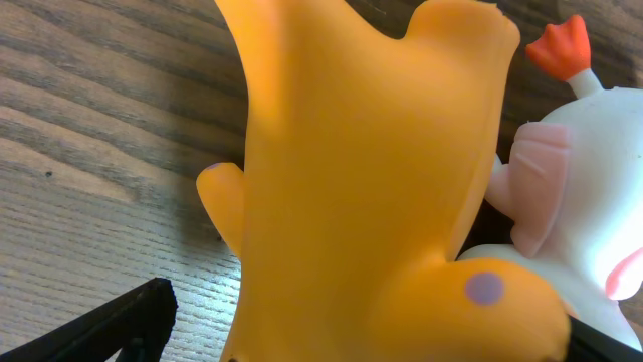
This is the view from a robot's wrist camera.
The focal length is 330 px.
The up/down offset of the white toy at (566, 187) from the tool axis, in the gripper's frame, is 3.0 cm up.
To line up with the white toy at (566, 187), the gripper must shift right.
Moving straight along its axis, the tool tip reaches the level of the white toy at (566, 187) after 1.1 cm.
